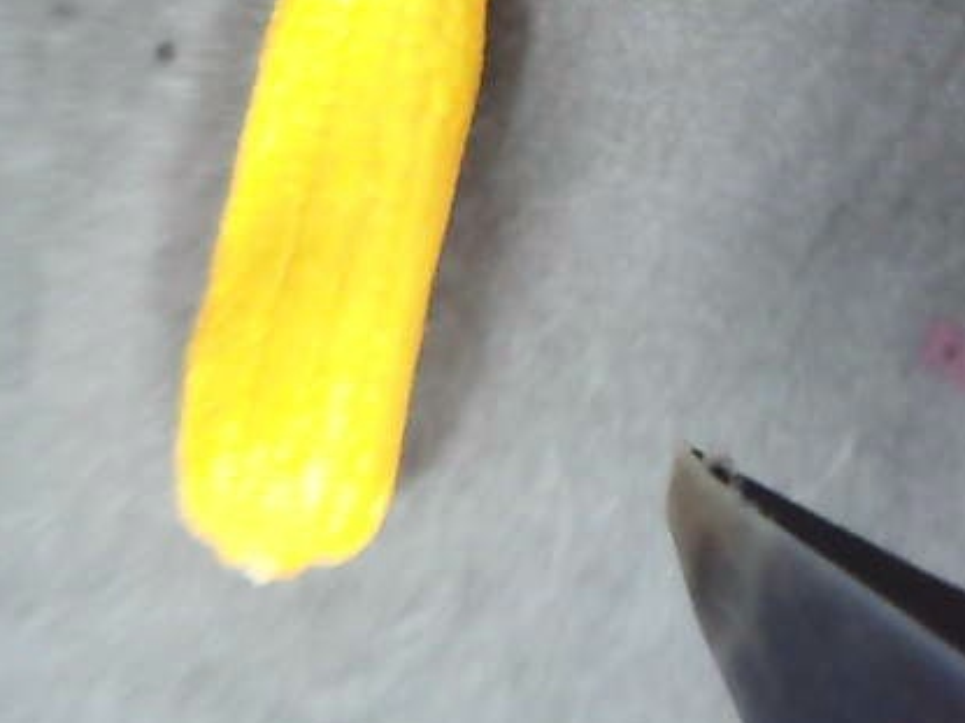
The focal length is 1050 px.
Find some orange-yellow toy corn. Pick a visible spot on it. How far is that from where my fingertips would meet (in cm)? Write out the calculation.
Where the fingertips would meet: pixel (329, 471), depth ~ 13.4 cm
Orange-yellow toy corn: pixel (303, 352), depth ~ 17.5 cm
Forward = object depth - fingertip depth = 17.5 - 13.4 = 4.1 cm
Right of the fingertips ~ -0.4 cm
Down from the fingertips ~ -1.2 cm
Distance = sqrt(forward**2 + right**2 + down**2) = sqrt(4.1**2 + (-0.4)**2 + (-1.2)**2) = 4.3 cm
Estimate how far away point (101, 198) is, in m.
0.216
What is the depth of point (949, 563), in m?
0.191
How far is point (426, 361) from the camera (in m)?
0.206
